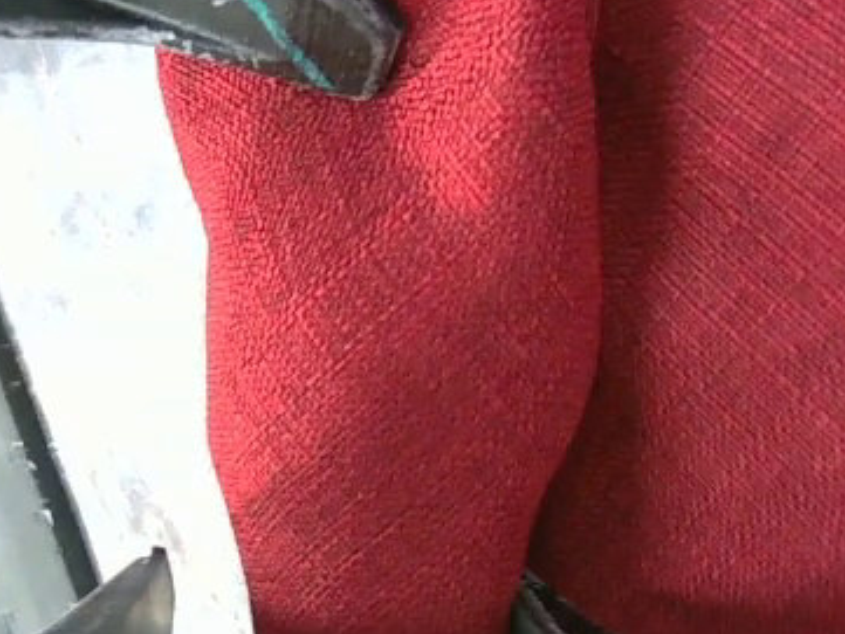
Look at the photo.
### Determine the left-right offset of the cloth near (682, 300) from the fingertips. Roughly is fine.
My estimate is 0.05 m right.

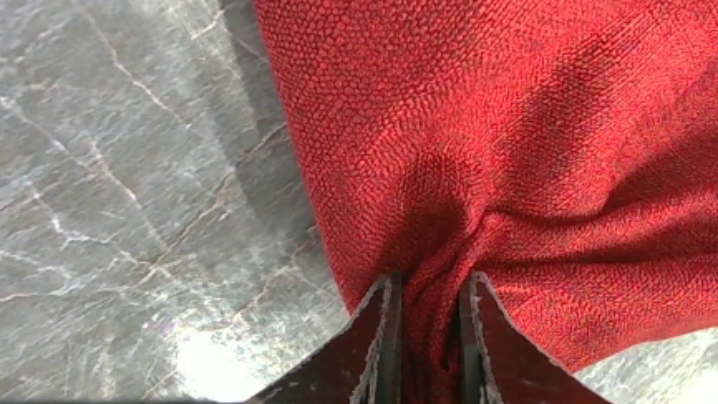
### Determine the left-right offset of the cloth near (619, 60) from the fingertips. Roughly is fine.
My estimate is 0.04 m right.

